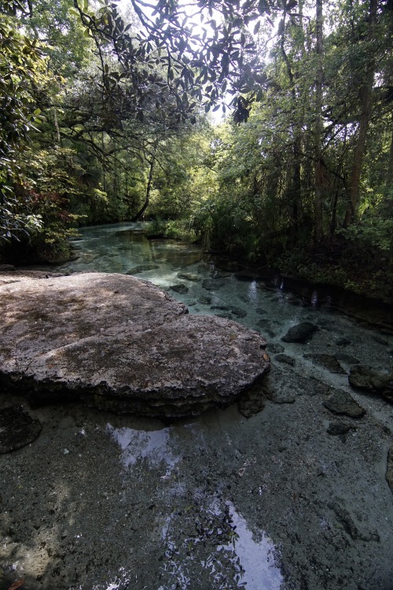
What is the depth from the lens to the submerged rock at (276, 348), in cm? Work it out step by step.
Opposite edges: (267, 348), (284, 348)
Physical size across the line of sight ≈ 23.0 cm
Size in pixels = 284 - 267 = 17 px
Focal length ≈ 270 px
Depth = focal length × physical size / size in pixels = 270 × 23.0 / 17 = 365.3 cm
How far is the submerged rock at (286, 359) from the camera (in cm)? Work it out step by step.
Opposite edges: (275, 355), (295, 362)
Physical size across the line of sight ≈ 26.3 cm
Size in pixels = √((295 - 275)² + (362 - 355)²) = 21 px
Depth = focal length × physical size / size in pixels = 270 × 26.3 / 21 = 338.1 cm
